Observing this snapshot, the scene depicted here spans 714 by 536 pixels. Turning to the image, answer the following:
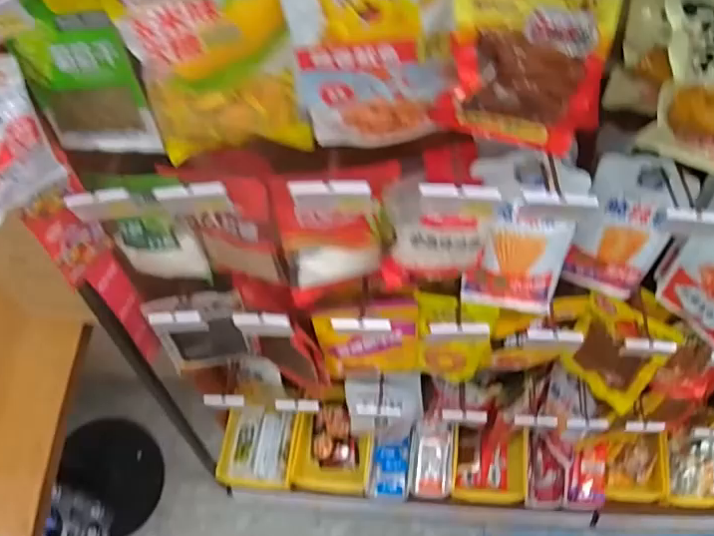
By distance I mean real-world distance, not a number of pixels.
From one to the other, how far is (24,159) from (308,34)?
32.1cm

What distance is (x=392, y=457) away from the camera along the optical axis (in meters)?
1.31

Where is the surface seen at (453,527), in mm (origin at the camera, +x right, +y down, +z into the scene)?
(252, 617, 1391)

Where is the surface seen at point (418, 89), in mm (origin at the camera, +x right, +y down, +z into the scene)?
(64, -177, 586)

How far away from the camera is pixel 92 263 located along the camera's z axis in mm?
747

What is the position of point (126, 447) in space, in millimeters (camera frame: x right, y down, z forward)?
(-599, 460, 1464)

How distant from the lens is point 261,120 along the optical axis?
24.59 inches

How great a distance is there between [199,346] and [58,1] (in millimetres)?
685

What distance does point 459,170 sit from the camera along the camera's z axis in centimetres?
67.4

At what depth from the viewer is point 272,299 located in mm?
878

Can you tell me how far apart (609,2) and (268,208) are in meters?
0.44

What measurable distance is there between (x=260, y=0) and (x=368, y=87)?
0.13 meters

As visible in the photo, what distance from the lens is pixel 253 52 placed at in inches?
21.70

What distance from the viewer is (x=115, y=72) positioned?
0.58m

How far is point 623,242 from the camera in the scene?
780 millimetres

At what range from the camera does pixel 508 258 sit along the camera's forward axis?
0.79m
